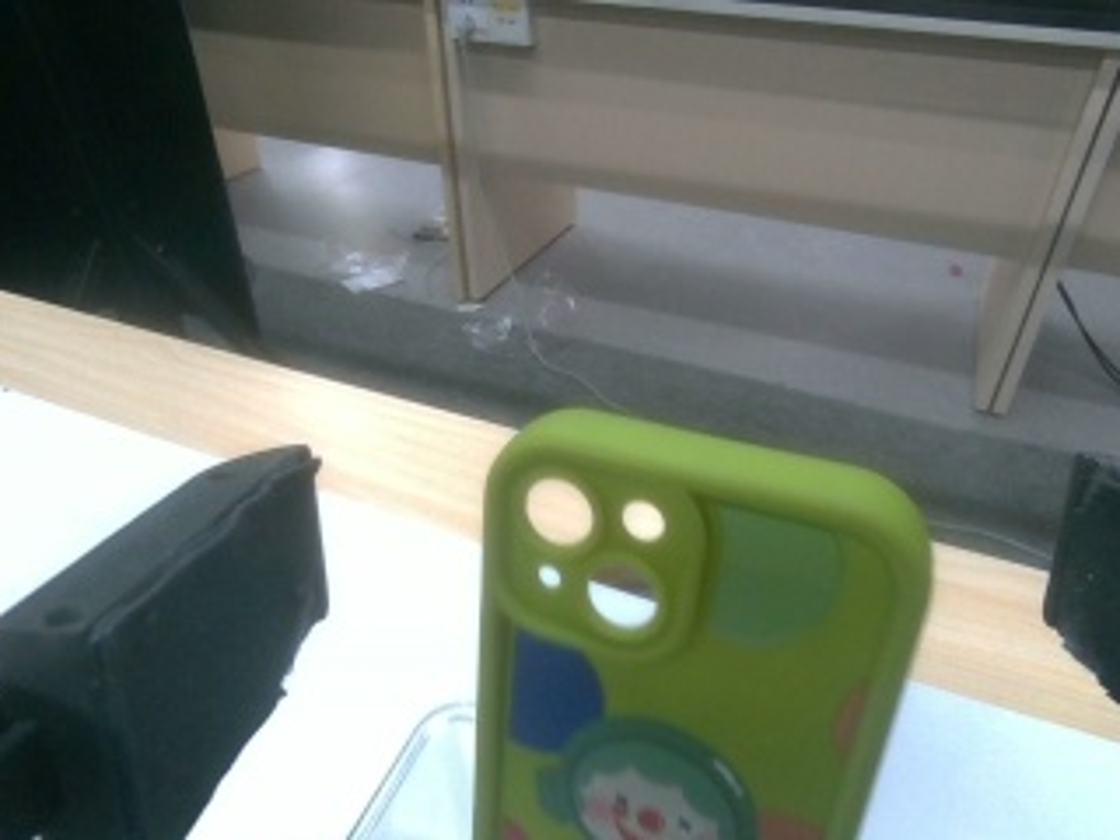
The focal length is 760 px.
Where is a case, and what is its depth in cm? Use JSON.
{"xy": [694, 645], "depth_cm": 13.3}
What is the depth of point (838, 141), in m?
1.374
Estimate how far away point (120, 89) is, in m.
1.218
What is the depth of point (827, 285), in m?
2.005
